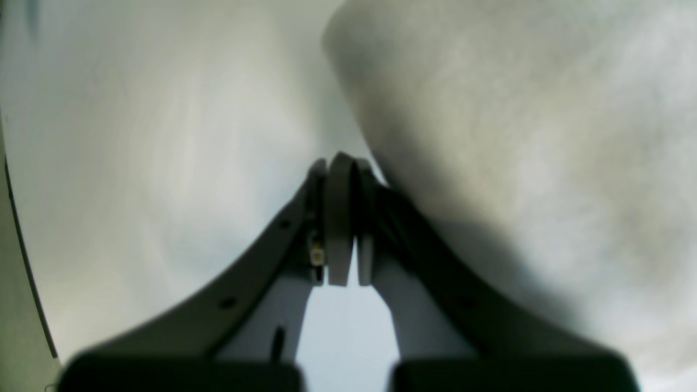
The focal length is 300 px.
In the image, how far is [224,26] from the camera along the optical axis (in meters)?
0.15

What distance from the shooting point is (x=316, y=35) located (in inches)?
5.37

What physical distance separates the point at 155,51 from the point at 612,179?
21.6 cm

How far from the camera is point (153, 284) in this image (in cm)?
15.2

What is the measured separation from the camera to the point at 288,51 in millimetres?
140

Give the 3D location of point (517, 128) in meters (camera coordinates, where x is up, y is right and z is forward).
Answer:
(0.026, 0.065, 0.115)

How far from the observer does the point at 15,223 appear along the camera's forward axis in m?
0.18

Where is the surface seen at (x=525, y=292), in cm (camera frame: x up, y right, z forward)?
(-3.6, 6.7, 11.3)

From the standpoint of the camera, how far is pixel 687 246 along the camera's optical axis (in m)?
0.10

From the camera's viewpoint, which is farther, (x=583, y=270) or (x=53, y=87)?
(x=53, y=87)

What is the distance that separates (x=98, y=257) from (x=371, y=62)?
0.581 feet

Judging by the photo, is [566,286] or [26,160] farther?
[26,160]

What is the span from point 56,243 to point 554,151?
259 mm

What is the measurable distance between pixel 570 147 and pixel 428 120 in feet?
0.17

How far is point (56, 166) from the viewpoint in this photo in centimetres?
17.4

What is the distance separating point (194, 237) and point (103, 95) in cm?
10.0

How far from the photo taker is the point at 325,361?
127mm

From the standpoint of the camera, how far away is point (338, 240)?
0.10m

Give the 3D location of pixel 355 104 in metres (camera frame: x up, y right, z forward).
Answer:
(0.040, 0.002, 0.130)

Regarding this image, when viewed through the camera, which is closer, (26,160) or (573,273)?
(573,273)

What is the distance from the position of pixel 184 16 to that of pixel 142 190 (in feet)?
0.31
